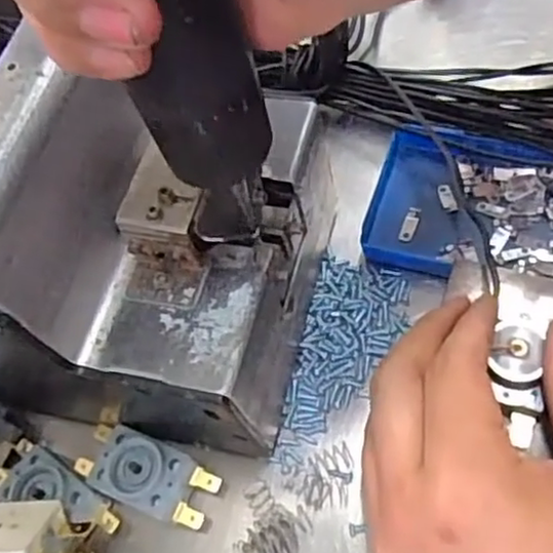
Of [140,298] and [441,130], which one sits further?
[441,130]

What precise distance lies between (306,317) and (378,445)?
0.302 ft

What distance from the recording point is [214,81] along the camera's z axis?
6.58 inches

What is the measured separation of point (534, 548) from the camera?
187mm

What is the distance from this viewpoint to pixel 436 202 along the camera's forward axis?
1.051 ft

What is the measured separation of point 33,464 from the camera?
11.24 inches

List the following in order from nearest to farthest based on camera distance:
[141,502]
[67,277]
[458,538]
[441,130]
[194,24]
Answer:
[194,24] < [458,538] < [67,277] < [141,502] < [441,130]

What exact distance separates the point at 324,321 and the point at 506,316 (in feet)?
0.255

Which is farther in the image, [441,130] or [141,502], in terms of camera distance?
[441,130]

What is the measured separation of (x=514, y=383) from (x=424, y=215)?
0.104 metres

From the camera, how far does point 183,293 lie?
23.5 centimetres

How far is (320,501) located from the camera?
0.888 feet

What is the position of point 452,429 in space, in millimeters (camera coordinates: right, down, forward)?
(52, 45, 203)

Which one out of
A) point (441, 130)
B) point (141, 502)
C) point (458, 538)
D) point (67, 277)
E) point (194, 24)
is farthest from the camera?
point (441, 130)

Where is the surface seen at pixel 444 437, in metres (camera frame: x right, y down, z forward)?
(0.050, 0.047, 0.202)

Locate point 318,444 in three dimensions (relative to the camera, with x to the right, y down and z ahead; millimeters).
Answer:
(17, 68, 282)

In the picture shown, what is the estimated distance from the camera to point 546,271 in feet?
0.962

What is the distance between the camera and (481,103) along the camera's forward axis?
0.325 metres

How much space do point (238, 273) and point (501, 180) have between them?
153 mm

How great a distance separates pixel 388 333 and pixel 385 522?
99 millimetres

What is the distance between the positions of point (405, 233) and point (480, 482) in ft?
0.482

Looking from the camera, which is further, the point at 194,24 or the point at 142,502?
the point at 142,502

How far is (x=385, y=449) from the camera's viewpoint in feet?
0.719
